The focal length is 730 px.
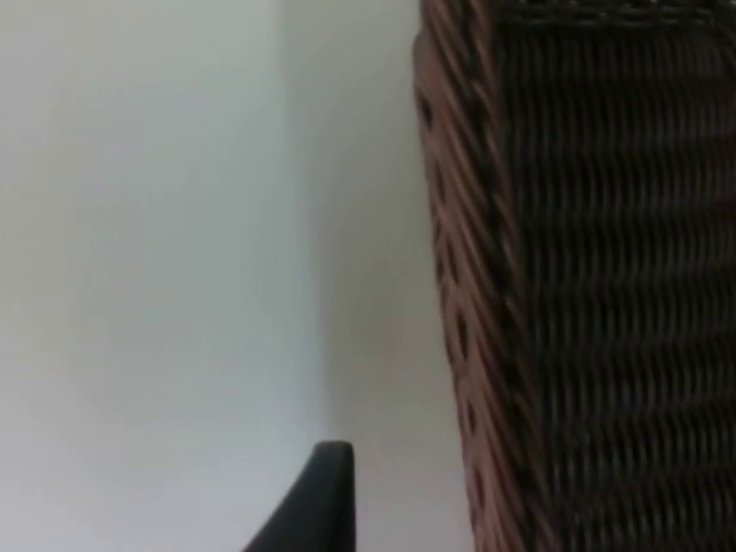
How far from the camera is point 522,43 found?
26.4 cm

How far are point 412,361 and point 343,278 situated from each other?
37 mm

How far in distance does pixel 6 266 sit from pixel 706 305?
0.778 feet

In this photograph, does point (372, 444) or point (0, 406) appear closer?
point (0, 406)

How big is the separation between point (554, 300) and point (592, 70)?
0.09 m

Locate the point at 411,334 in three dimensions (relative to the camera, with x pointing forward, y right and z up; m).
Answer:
(0.246, 0.015, -0.020)

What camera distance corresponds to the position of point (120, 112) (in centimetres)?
22.4

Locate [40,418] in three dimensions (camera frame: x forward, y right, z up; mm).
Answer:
(206, -91, -40)

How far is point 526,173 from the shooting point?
25.5cm

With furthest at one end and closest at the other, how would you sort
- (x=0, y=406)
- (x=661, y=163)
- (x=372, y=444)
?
(x=661, y=163)
(x=372, y=444)
(x=0, y=406)

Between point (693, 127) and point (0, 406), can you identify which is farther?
point (693, 127)

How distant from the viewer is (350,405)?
236 millimetres

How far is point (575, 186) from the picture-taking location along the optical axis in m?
0.26

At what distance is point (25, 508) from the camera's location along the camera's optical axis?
0.20 meters

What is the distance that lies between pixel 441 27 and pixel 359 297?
3.51 inches

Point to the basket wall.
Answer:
(468, 349)

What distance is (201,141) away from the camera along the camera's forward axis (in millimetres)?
230

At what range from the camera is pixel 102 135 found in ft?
0.72
